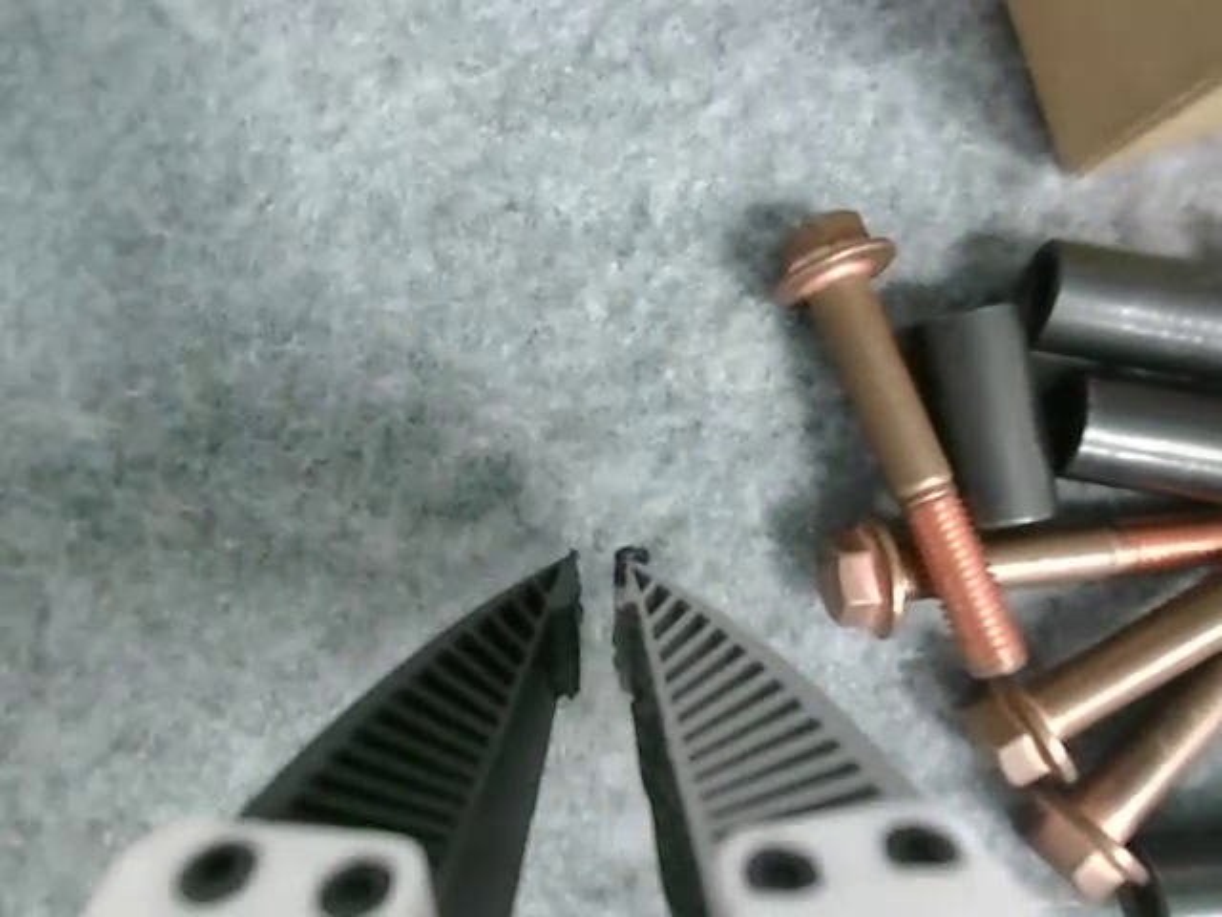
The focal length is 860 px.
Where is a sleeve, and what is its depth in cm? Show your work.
Pixel: (984, 411)
Endpoints: (958, 312), (1007, 526)
Apparent span = sqrt((1007 - 958)^2 + (526 - 312)^2) = 220 px
Real span ≈ 3.4 cm
Depth = focal length * real span / apparent span = 860 * 3.4 / 220 = 13.3 cm
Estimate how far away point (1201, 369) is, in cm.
13.6
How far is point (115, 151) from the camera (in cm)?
16.1
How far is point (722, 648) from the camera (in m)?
0.107
